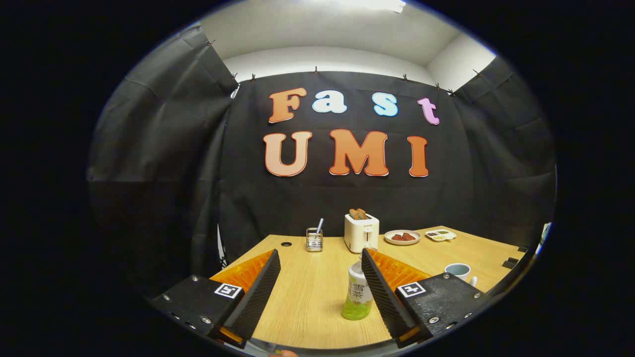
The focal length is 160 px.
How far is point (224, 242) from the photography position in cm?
81.1

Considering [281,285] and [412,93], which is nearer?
[281,285]

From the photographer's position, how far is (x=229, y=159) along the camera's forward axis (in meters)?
0.87

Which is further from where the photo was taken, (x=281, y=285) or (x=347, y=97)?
(x=347, y=97)

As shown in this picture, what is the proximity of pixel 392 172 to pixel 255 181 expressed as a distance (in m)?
0.78

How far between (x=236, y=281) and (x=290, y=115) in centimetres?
100.4

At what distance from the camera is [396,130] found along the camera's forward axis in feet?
2.93

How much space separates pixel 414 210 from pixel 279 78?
1.41 m

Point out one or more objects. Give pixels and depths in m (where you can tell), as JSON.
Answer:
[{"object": "wooden table", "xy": [307, 287], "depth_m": 0.358}, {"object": "small divided dish", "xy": [440, 235], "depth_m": 0.625}, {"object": "pale cup", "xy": [459, 270]}, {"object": "small metal holder", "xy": [314, 239], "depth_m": 0.636}, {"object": "white toaster", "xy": [361, 232], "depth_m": 0.570}, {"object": "small bottle", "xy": [358, 295], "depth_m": 0.200}]

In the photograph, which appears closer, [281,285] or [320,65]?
[281,285]

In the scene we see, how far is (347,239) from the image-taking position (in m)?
0.65

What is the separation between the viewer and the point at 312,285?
36.9 cm

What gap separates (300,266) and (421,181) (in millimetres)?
860

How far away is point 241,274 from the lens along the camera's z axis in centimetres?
9.1

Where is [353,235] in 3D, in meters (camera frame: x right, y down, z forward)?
(0.120, 0.221, 0.583)

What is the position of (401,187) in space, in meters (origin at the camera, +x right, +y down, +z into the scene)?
(0.457, 0.018, 0.862)

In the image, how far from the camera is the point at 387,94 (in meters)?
0.93

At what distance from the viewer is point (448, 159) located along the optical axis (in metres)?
0.90
